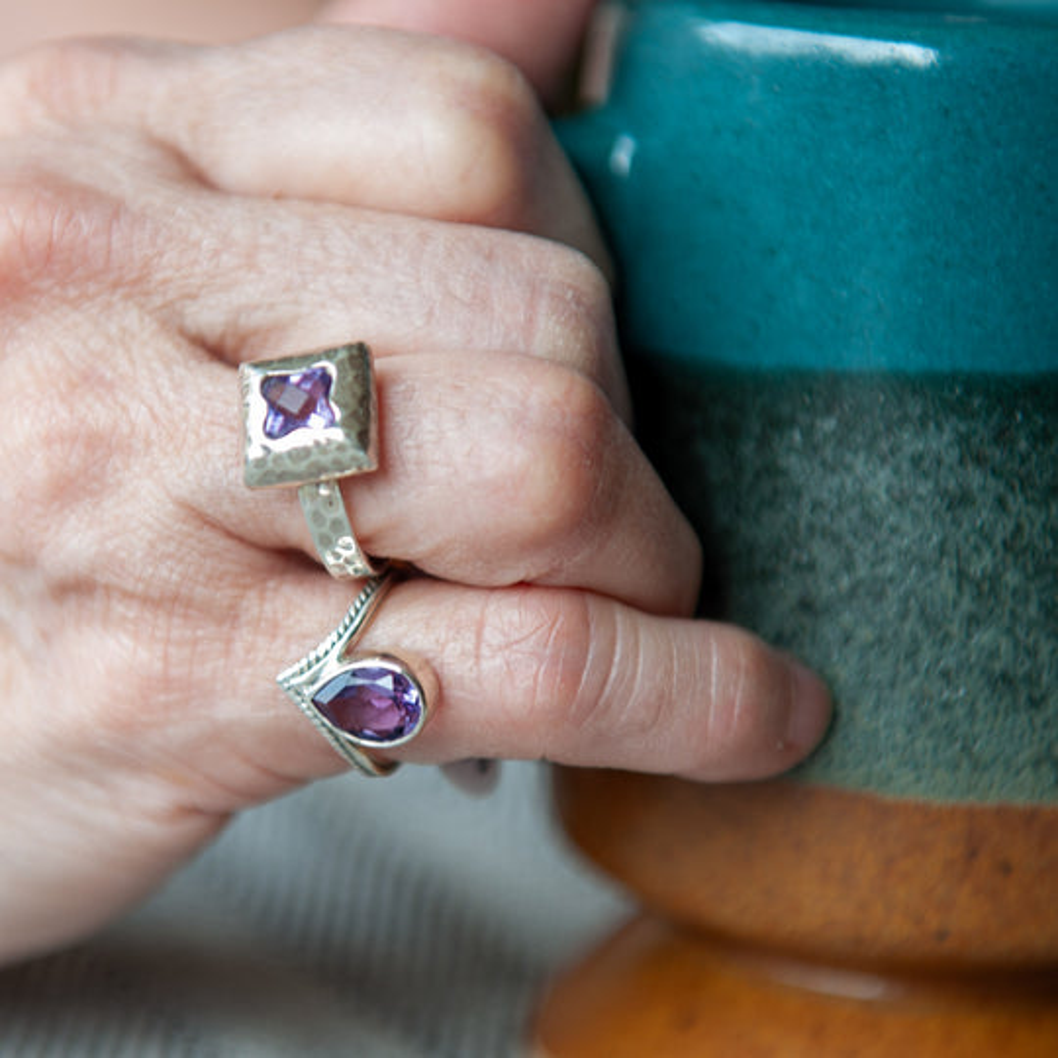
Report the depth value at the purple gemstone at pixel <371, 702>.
20.5 cm.
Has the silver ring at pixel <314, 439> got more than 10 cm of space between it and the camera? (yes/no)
Yes.
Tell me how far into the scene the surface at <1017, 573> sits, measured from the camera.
20.9 cm.
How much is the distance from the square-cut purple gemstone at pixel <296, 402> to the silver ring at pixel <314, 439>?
0.4 cm.
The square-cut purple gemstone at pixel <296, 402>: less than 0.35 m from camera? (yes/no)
Yes.
